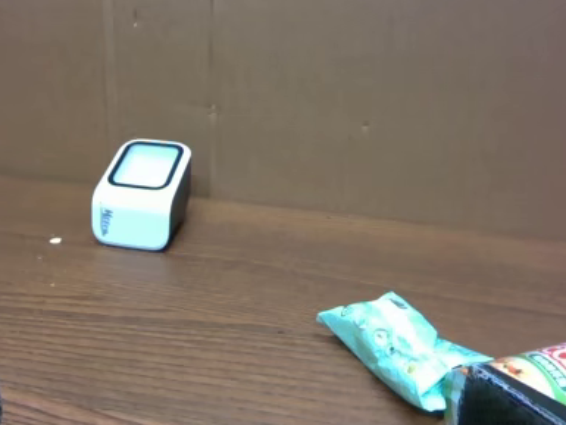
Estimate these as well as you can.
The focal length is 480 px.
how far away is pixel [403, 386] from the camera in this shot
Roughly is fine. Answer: The camera is 329 mm from pixel [403, 386].
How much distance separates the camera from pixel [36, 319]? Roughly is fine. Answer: Pixel [36, 319] sits about 383 mm away.
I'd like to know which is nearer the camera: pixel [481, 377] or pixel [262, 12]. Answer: Closer: pixel [481, 377]
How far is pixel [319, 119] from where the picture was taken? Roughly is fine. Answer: Its depth is about 594 mm.
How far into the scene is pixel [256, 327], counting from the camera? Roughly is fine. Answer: 405 mm, roughly.
